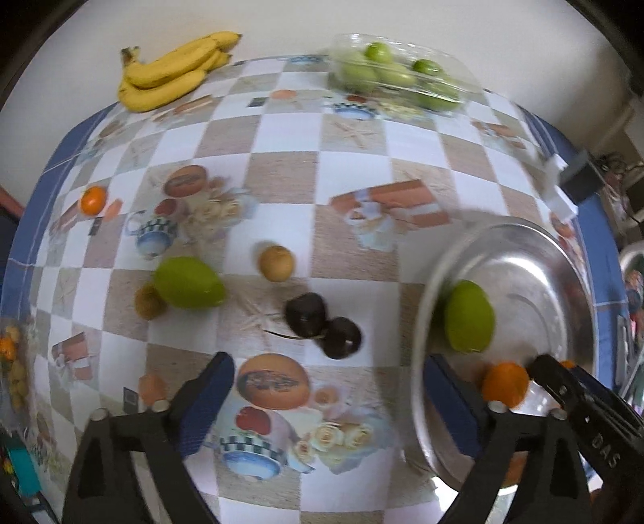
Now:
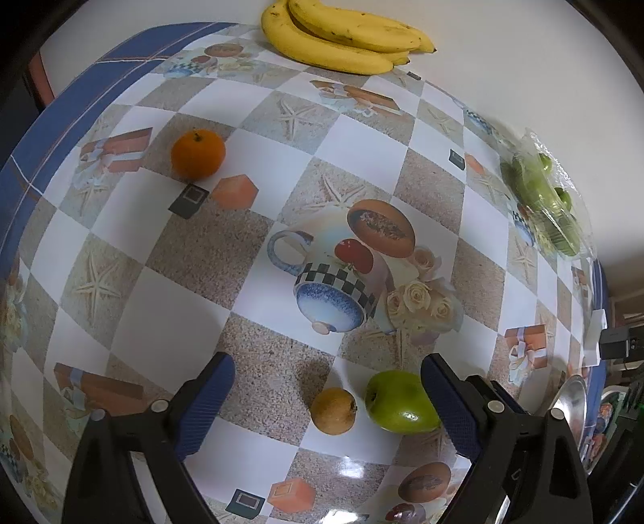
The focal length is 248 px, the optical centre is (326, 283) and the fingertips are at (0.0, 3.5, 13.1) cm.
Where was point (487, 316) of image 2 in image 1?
[292, 195]
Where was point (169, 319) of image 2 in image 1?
[92, 287]
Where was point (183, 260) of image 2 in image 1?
[95, 255]
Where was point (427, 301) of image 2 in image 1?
[217, 209]
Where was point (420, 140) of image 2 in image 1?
[222, 110]
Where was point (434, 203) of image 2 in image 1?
[226, 144]
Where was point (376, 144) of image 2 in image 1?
[186, 135]
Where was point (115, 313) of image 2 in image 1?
[72, 298]
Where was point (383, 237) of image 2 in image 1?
[185, 186]
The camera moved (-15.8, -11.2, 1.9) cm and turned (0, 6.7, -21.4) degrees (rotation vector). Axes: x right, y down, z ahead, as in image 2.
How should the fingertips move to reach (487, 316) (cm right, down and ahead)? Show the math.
Same point in image 1: (292, 195)
Lens distortion: too large to triangulate
Depth ≈ 17.6 cm
Right of the camera ≈ 13.6 cm
Down from the camera ≈ 2.8 cm
Offset = (right, down, depth) - fingertips = (13.6, 2.8, 17.6) - (0.0, 3.5, 13.1) = (13.6, -0.7, 4.5) cm
Is that point where the fingertips would close? no
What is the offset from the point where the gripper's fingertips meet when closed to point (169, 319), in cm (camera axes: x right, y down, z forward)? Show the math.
Same point in image 1: (92, 287)
Lens distortion: too large to triangulate
Depth ≈ 12.4 cm
Right of the camera ≈ -9.3 cm
Down from the camera ≈ 2.1 cm
Offset = (right, down, depth) - fingertips = (-9.3, 2.1, 12.4) - (0.0, 3.5, 13.1) = (-9.3, -1.4, -0.7) cm
Is that point where the fingertips would close? no
